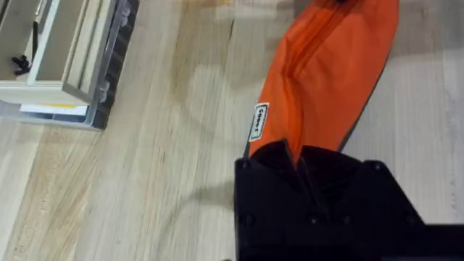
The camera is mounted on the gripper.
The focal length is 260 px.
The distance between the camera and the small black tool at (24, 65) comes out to 12.3 inches.
